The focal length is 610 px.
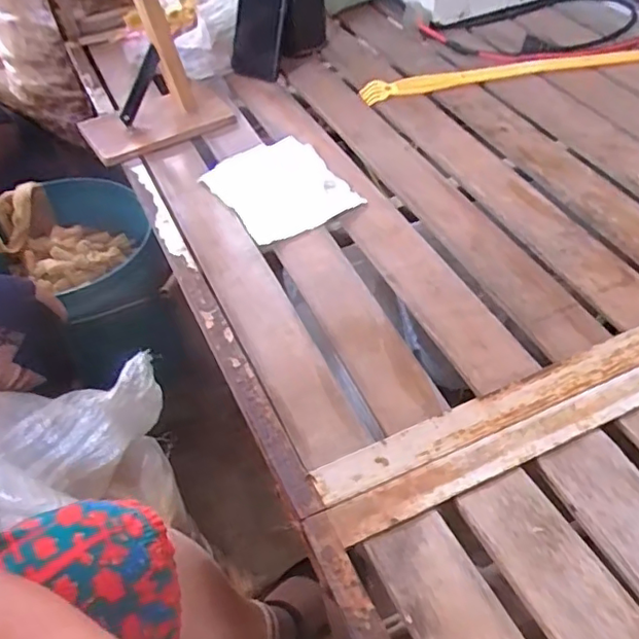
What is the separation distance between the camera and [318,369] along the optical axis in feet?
1.69

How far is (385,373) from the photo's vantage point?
20.54 inches

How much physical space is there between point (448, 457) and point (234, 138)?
48.9 cm

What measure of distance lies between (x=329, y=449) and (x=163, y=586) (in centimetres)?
16.1

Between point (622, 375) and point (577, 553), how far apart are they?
16.9 centimetres

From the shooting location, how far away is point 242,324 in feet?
1.82

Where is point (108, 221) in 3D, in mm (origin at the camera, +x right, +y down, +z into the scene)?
(-322, -147, 960)

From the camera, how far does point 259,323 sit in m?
0.55

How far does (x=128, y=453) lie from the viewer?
0.65 metres

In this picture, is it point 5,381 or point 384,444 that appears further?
point 5,381

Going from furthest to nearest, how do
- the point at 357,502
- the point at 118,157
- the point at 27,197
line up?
the point at 27,197 → the point at 118,157 → the point at 357,502

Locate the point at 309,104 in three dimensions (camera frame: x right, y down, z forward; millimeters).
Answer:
(-13, -288, 860)

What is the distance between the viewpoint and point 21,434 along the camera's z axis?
571 mm

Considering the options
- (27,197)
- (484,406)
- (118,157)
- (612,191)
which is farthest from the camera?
(27,197)

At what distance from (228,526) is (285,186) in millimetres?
439

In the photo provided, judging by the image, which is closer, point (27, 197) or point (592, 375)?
point (592, 375)

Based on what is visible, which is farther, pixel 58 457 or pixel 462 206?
pixel 462 206

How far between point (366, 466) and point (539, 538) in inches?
5.13

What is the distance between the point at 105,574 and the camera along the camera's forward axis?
336mm

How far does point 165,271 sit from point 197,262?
6.97 inches

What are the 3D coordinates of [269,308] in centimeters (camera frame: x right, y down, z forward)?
(-4.7, -0.9, 57.7)

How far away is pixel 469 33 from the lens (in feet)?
3.09

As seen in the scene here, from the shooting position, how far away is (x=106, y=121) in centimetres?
76.6
